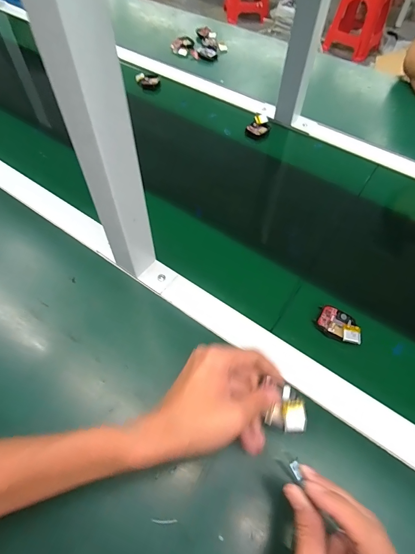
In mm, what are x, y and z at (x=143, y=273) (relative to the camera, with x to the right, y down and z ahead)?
(-86, -4, 449)

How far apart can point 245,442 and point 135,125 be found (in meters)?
0.485

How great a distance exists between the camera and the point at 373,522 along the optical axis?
230 mm

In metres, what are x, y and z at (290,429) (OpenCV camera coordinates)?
(0.079, 0.145, 0.320)

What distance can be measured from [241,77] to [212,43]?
0.129 meters

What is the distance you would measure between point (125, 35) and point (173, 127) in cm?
41.2

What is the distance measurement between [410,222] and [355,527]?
1.061m

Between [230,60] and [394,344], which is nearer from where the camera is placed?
[394,344]

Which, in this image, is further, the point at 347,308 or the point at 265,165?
the point at 265,165

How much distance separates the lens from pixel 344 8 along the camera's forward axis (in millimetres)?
2169

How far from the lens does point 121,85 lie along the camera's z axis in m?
0.260

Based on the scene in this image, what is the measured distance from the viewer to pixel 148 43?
0.800 meters

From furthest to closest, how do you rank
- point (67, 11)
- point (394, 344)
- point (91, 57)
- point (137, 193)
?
point (394, 344) > point (137, 193) > point (91, 57) > point (67, 11)

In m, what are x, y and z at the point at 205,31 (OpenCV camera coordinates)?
(-0.004, -0.632, 0.837)

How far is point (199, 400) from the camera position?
0.291 metres

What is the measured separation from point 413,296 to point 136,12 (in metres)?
1.234

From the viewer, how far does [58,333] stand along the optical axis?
112.7 centimetres

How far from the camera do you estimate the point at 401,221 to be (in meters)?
1.071

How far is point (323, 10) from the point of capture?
0.493m

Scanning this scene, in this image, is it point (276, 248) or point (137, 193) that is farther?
point (276, 248)

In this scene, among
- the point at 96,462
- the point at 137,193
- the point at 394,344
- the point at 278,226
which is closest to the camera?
the point at 96,462

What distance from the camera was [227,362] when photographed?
12.07 inches

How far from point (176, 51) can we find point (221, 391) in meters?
0.820
